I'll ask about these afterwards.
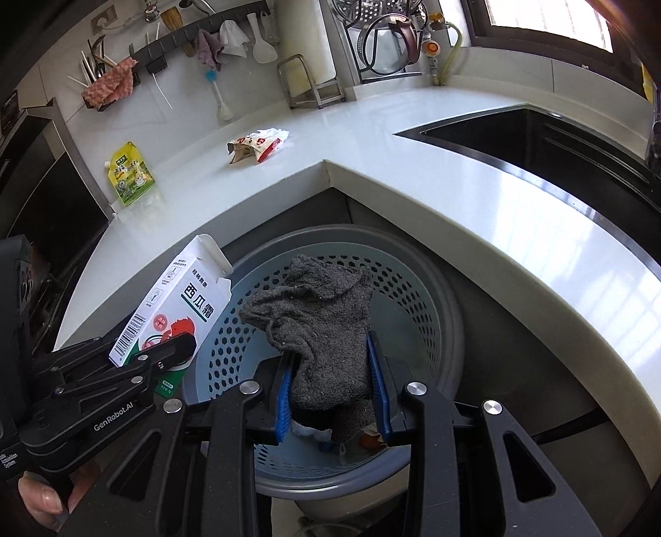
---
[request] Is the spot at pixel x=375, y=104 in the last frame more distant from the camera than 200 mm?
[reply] yep
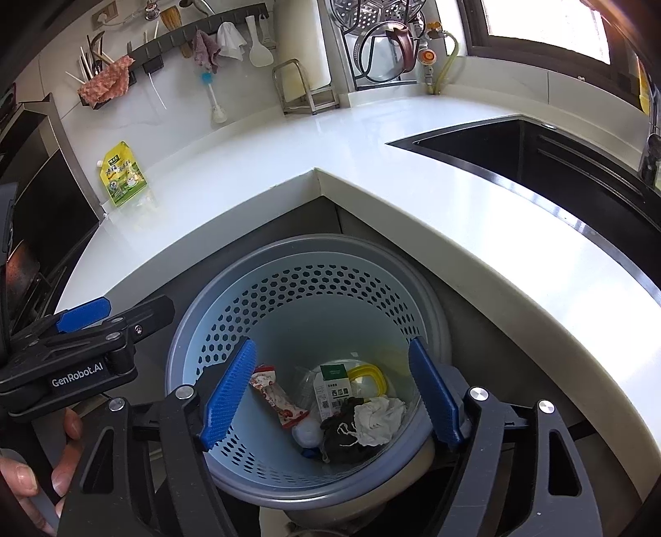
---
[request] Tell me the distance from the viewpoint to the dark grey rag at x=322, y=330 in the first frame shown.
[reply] 113 mm
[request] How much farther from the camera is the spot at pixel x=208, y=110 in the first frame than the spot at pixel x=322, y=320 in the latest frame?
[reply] 200 mm
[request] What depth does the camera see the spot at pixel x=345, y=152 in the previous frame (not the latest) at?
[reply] 257 mm
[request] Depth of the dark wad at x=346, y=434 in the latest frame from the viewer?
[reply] 292 mm
